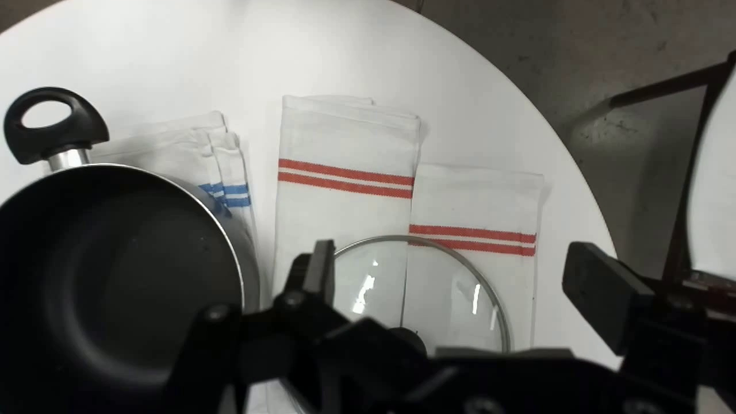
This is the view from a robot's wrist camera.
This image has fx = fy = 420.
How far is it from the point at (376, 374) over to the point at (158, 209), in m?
0.45
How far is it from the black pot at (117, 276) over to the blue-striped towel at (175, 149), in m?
0.15
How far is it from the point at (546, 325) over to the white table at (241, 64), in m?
0.45
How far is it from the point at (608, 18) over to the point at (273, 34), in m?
1.24
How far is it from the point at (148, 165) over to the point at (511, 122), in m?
0.40
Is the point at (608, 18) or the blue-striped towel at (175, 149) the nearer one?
blue-striped towel at (175, 149)
